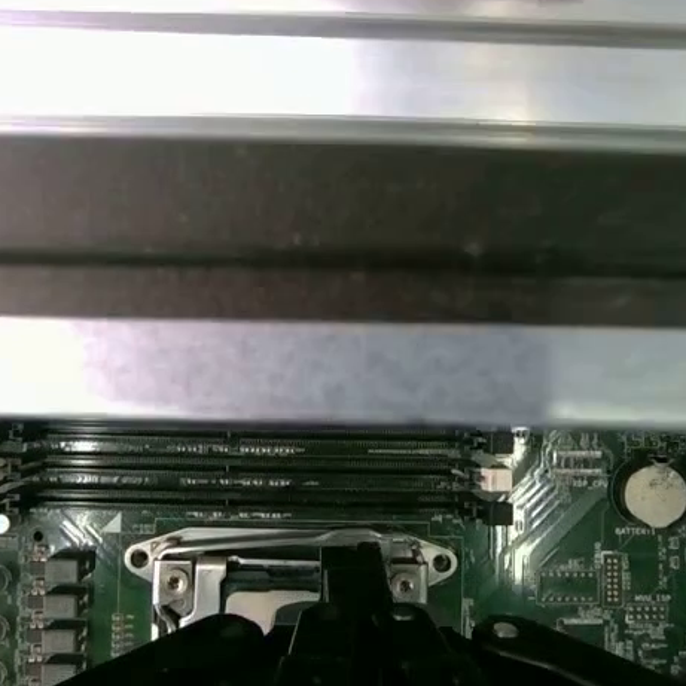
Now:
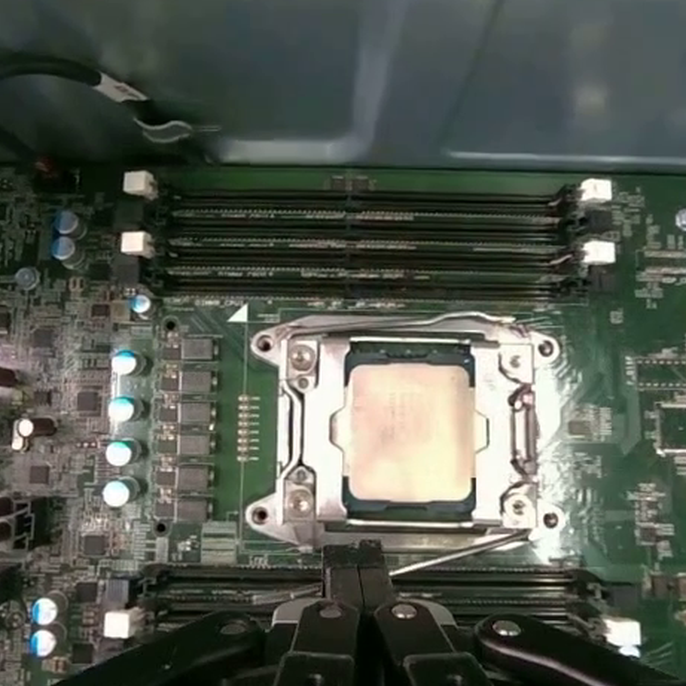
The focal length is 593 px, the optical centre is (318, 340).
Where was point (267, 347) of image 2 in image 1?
[141, 562]
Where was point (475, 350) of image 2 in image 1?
hidden
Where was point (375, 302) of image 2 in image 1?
[259, 512]
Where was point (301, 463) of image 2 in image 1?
out of view
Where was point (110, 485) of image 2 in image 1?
out of view
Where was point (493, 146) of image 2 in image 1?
hidden
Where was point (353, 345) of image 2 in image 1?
[232, 566]
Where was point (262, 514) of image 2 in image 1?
out of view
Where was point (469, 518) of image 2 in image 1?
out of view
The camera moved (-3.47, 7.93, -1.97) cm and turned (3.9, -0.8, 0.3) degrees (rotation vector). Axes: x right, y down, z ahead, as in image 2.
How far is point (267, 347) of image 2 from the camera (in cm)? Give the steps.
In image 1: (141, 562)
Lens distortion: small
Corrected for the turn = (141, 562) rotated by (-3.9, 0.8, -0.3) degrees = (146, 609)
Disparity in y = 609 - 347 = 262 px
Pixels from centre = 609 - 340 = 269 px
Depth = (focal length * move down - pixels from centre * move ahead) / disparity = (593 * 7.93 - 269 * (-1.97)) / 262 = (4702.49 - (-529.93)) / 262 = 5232.42 / 262 = 20.0 cm
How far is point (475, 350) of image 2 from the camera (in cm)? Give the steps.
In image 1: hidden, so can't triangulate
Estimated depth ≈ 19.3 cm
